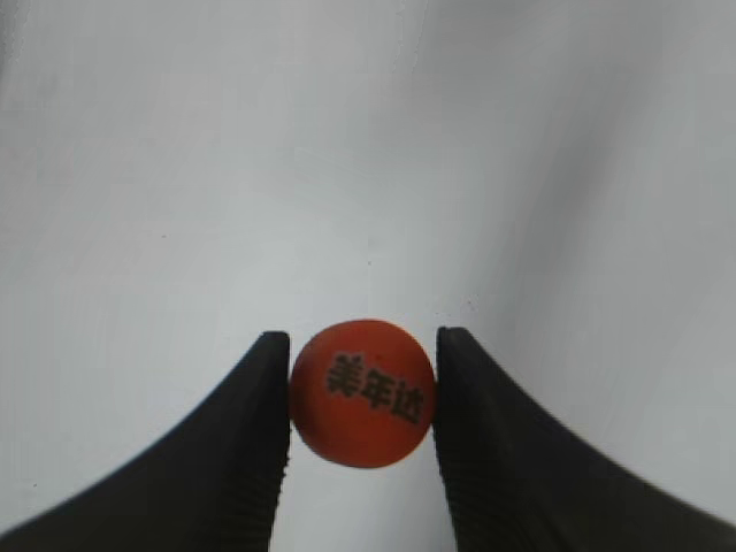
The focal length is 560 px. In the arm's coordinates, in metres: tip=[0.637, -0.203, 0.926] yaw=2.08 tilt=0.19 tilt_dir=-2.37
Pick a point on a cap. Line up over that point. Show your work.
Cap: at (362, 392)
Going straight down, the gripper lands at: (366, 376)
Offset right in the image ≈ 0.000 m
Offset up in the image ≈ 0.004 m
Image right, in the arm's axes = (cos(yaw), sin(yaw)) = (cos(2.08), sin(2.08)) = (-0.487, 0.873)
Image up, in the arm's axes = (-sin(yaw), cos(yaw)) = (-0.873, -0.487)
Move = offset right * image right + offset up * image up = 0.000 * (-0.487, 0.873) + 0.004 * (-0.873, -0.487) = (-0.003, -0.002) m
New position = tip + move = (0.637, -0.203) + (-0.003, -0.002) = (0.634, -0.205) m
Distance to move = sqrt((-0.003)^2 + (-0.002)^2) = 0.004 m
Lined up to begin with (within 0.02 m)? 0.004 < 0.02, so yes
